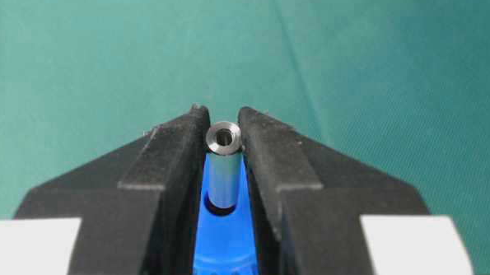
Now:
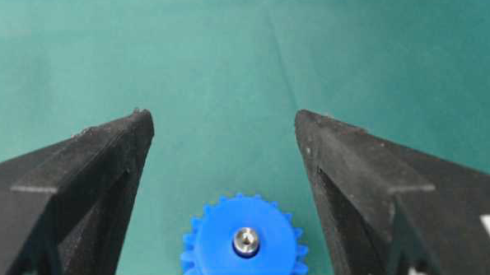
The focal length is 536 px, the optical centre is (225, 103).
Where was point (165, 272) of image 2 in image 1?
hidden
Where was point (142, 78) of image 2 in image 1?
[114, 17]
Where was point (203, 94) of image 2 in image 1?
[184, 35]
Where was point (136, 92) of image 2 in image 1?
[106, 32]
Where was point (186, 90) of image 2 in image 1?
[164, 31]
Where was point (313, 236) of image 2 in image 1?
hidden
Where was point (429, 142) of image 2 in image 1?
[444, 91]
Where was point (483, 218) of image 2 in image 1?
on the gripper
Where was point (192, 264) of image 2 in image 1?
hidden
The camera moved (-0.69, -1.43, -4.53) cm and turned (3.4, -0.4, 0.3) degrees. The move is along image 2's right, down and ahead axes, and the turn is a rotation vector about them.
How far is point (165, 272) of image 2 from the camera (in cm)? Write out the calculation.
In image 1: hidden, so can't triangulate
Depth by eye ≈ 29.0 cm
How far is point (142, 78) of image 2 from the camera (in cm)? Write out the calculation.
In image 1: (114, 17)
Lens distortion: small
Corrected for the turn = (114, 17) rotated by (-3.4, 0.4, -0.3) degrees = (118, 50)
Disparity in y = 50 - 78 = -28 px
Pixels from centre = 50 - 103 = -53 px
Depth = (focal length · move down - pixels from centre · move ahead) / disparity = (536 · (-1.43) - (-53) · (-4.53)) / (-28) = (-766.48 - 240.09) / (-28) = -1006.57 / (-28) = 35.9 cm
